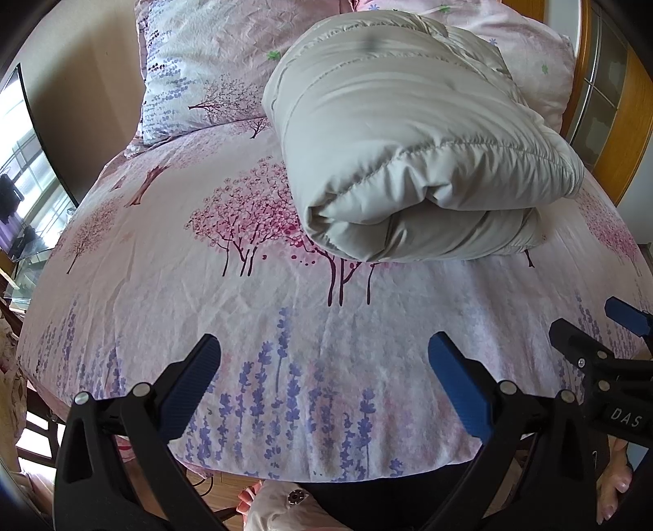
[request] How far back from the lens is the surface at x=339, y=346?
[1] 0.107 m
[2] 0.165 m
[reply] [2]
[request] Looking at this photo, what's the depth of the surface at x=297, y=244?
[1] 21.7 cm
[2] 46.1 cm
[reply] [1]
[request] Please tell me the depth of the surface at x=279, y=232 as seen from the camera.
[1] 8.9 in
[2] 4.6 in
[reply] [1]
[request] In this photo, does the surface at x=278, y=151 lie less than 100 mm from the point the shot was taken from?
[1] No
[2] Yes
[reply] [1]
